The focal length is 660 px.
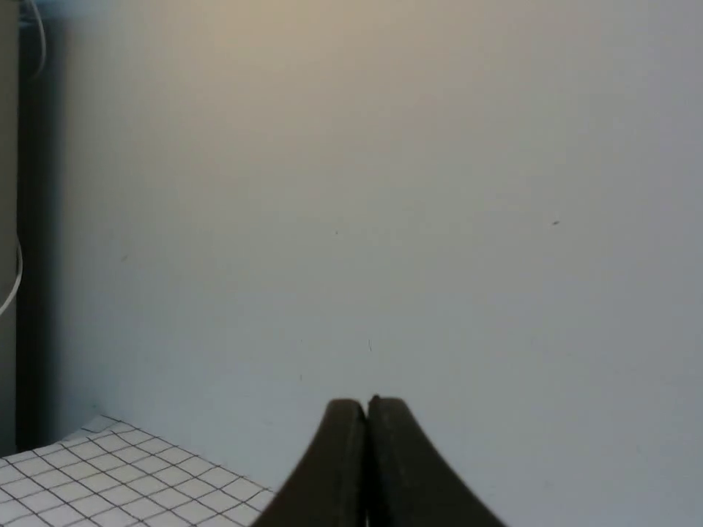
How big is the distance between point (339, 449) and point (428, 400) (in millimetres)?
500

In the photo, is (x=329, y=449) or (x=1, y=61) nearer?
(x=329, y=449)

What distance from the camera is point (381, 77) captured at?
0.569 m

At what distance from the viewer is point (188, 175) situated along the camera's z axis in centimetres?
69.5

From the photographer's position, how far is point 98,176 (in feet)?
2.514

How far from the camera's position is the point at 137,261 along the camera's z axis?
75.0 cm

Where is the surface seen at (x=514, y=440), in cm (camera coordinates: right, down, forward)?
(13.4, 14.5, 54.5)

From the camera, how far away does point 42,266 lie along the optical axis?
0.840 m

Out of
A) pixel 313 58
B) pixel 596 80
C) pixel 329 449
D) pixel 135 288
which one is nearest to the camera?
pixel 329 449

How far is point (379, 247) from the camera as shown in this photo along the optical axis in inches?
23.15

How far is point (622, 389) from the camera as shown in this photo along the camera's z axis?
49.8 centimetres

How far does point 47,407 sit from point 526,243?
671 millimetres

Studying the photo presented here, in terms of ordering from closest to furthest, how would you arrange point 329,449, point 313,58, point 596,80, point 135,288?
1. point 329,449
2. point 596,80
3. point 313,58
4. point 135,288

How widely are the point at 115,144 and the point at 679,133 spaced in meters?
0.568

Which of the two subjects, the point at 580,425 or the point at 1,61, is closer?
the point at 580,425

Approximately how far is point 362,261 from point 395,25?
202 millimetres

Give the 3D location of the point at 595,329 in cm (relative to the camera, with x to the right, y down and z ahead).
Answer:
(18.4, 4.9, 50.2)

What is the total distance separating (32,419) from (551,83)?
777mm

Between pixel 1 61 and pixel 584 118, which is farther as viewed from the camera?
pixel 1 61

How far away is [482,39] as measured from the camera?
520 millimetres

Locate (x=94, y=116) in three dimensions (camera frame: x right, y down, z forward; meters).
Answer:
(-0.292, -0.168, 0.760)

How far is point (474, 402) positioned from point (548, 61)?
0.277 meters

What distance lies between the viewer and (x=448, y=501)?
0.266 feet
